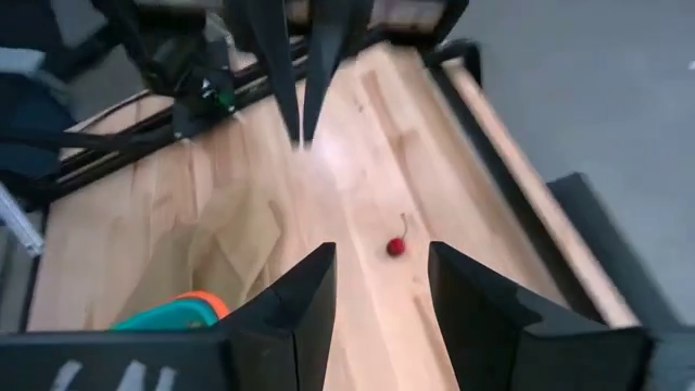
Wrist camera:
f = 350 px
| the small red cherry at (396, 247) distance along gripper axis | 27 centimetres |
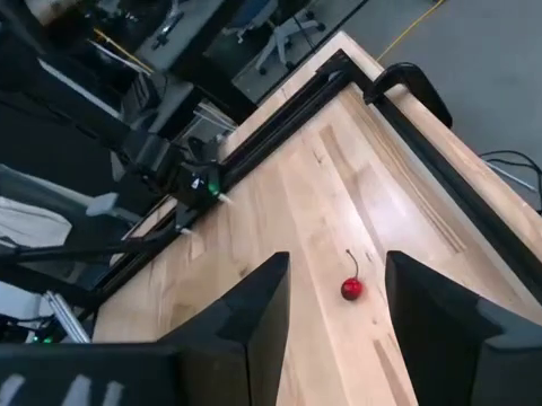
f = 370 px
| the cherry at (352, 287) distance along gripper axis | 23 centimetres |
